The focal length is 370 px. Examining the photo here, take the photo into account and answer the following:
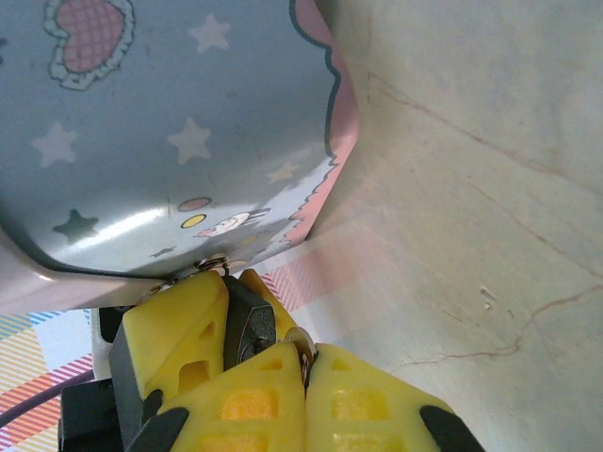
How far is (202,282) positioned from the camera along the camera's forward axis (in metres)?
0.119

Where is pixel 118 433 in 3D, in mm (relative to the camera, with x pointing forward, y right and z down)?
(149, -73, 84)

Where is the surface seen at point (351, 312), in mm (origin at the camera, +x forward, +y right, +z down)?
(184, 27, 42)

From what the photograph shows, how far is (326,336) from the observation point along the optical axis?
31.1 cm

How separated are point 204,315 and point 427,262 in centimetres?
6.5

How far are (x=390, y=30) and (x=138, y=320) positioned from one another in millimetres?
108

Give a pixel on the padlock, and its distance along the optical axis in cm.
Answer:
(247, 320), 11.1 cm

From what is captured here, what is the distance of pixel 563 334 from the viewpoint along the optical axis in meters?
0.056

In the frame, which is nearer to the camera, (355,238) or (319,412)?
(319,412)

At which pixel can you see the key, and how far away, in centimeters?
(301, 340), 8.8 centimeters

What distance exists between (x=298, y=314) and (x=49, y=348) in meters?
0.512

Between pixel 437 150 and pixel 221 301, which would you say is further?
pixel 221 301

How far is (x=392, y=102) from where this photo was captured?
73mm

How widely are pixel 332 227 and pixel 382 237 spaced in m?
0.047

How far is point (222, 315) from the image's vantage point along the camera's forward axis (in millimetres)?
115

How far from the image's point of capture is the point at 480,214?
63 mm

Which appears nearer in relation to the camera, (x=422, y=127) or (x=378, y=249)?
(x=422, y=127)

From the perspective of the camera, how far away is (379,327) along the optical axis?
14.9cm

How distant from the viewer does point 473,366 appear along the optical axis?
8.7 cm

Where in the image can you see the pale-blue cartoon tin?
(170, 122)
